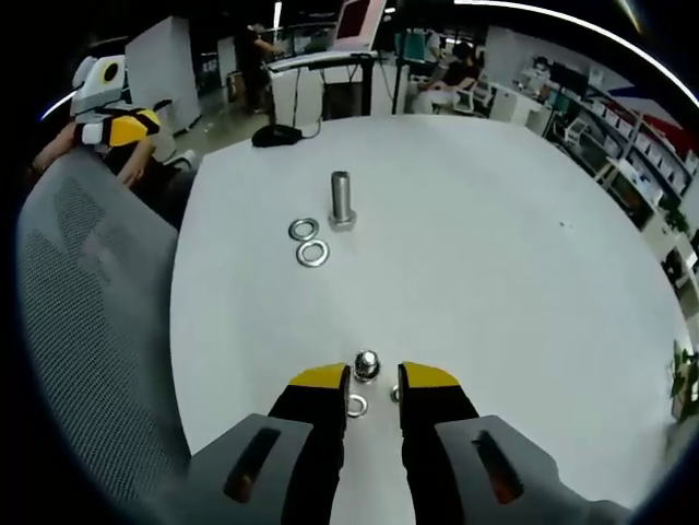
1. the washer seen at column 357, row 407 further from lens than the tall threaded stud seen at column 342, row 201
no
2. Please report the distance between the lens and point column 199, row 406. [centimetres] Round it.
Estimated at 13 centimetres.
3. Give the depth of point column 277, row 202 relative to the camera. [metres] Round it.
I'd estimate 0.29 metres.
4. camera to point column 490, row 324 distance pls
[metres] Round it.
Somewhere near 0.20 metres.
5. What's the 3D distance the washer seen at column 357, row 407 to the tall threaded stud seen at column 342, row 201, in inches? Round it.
Close to 8 inches.
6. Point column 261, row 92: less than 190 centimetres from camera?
no
